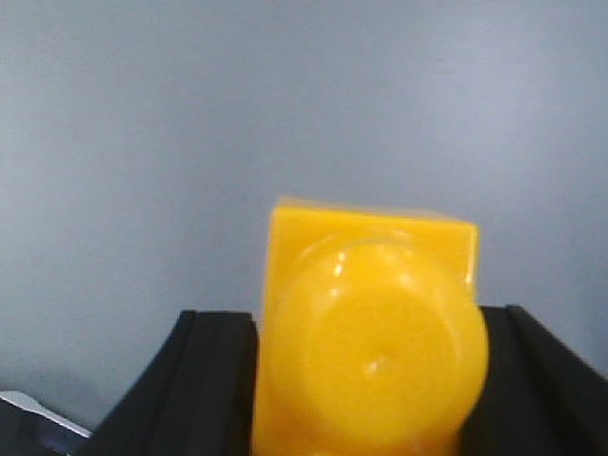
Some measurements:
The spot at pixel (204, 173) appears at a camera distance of one thousand ninety-five millimetres.
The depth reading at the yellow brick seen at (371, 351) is ninety-six millimetres.
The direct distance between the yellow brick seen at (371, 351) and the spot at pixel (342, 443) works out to fourteen millimetres.
